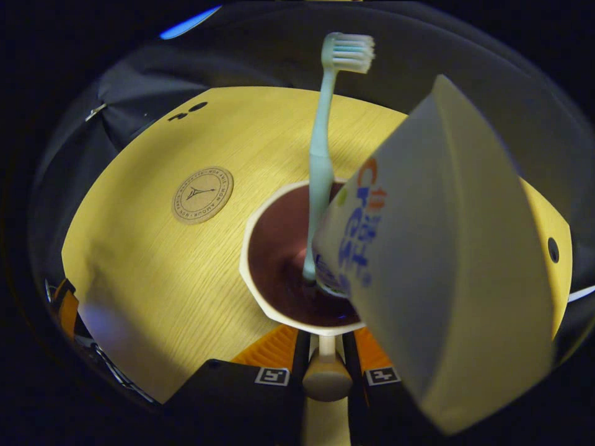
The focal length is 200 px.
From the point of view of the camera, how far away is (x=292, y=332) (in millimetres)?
99

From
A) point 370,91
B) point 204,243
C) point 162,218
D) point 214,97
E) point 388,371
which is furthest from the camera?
point 214,97

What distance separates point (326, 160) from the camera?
3.52 inches

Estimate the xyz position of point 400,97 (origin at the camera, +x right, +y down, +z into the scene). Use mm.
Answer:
(166, -251, 245)

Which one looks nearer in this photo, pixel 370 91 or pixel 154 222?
pixel 154 222

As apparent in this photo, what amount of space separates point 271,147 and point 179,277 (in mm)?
222

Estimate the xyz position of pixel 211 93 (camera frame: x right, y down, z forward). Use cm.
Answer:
(-29.5, -46.5, 46.4)

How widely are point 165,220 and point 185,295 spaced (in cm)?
12.1

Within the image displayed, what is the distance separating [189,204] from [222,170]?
69 millimetres

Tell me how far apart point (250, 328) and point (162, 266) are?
5.41 inches

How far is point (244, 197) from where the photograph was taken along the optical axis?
22.4cm

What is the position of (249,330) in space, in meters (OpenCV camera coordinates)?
(-0.046, 0.108, 0.152)

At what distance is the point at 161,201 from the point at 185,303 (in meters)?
0.175

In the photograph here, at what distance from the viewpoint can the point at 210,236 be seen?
0.675 feet

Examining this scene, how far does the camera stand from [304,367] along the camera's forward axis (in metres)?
0.068

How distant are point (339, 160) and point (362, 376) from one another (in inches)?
9.48

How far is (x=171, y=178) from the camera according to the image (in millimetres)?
272

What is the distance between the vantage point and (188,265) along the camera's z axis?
19.2cm

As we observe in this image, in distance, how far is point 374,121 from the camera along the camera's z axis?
0.270 m

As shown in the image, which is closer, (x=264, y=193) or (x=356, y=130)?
(x=264, y=193)

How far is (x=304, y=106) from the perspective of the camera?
0.316 meters

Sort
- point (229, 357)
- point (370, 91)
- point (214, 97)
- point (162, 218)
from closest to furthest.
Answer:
point (229, 357) → point (162, 218) → point (370, 91) → point (214, 97)

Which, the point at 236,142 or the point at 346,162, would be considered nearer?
the point at 346,162
